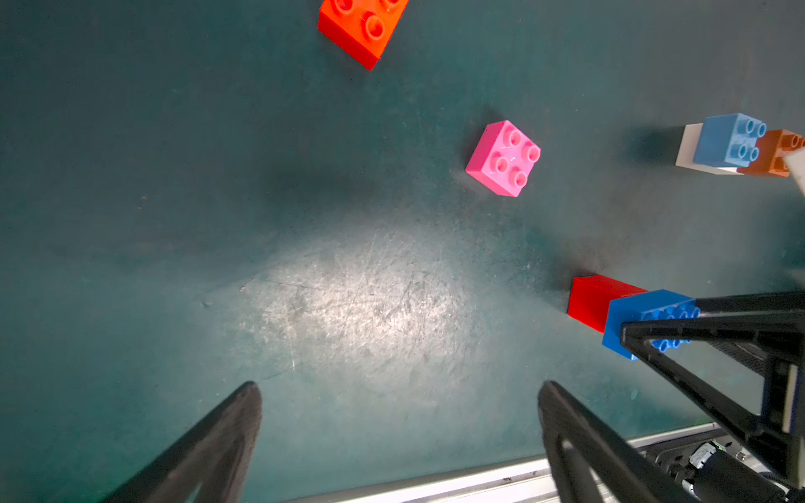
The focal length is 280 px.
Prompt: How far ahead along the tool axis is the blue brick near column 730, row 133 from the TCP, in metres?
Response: About 0.152 metres.

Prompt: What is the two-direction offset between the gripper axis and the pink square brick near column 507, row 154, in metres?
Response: Move the gripper 0.064 metres right and 0.058 metres up.

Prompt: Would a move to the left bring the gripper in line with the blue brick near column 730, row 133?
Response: No.

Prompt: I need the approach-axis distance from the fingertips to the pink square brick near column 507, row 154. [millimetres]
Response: 109 millimetres forward.

